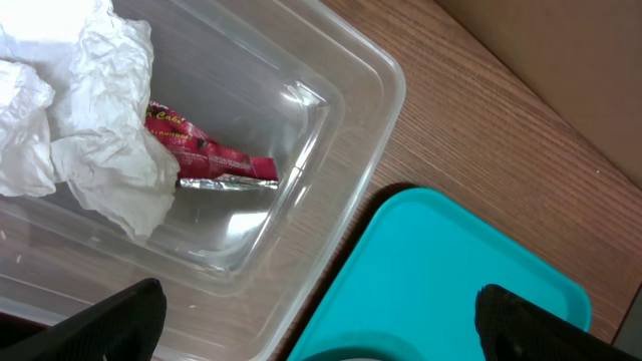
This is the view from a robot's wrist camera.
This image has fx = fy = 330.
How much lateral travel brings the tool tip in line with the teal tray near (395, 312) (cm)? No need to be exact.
7 cm right.

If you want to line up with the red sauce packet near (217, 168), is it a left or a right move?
Left.

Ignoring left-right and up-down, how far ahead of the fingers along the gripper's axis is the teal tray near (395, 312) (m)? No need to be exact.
~0.16 m.

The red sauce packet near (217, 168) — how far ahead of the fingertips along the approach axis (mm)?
~129 mm.

